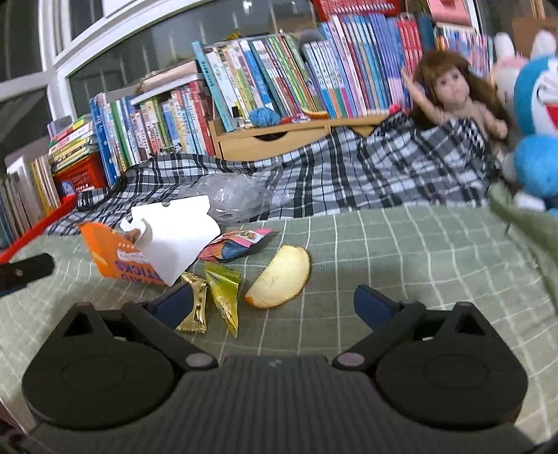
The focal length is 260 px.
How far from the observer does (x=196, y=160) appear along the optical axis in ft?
1.85

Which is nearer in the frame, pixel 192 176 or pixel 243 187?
pixel 243 187

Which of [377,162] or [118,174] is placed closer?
[377,162]

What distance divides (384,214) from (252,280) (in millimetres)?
170

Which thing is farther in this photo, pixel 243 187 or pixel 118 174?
pixel 118 174

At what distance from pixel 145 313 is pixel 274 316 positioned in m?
0.15

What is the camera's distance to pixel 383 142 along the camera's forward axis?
45.5 cm

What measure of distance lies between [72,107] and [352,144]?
1.09m

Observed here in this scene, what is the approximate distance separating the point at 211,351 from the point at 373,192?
295 millimetres

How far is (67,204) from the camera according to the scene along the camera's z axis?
1.872 feet

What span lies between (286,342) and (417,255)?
14.7 centimetres

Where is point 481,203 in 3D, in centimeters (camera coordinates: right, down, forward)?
(27.9, -2.8, 27.0)

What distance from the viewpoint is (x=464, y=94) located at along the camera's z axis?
0.31 metres

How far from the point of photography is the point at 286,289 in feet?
0.72

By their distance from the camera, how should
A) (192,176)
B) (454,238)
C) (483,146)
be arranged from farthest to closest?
(192,176) → (483,146) → (454,238)

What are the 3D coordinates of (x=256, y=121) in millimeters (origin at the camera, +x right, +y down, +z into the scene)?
(-45, -226, 541)

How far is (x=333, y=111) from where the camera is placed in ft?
1.64

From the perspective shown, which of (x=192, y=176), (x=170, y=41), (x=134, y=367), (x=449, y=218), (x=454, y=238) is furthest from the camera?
(x=170, y=41)

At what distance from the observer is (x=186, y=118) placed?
0.57 metres

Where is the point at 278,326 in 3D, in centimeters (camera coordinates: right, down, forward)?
(0.2, 8.3, 19.9)

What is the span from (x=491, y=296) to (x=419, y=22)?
21.27 inches

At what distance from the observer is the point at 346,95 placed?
479 mm

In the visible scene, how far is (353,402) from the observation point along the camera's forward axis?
0.04 meters
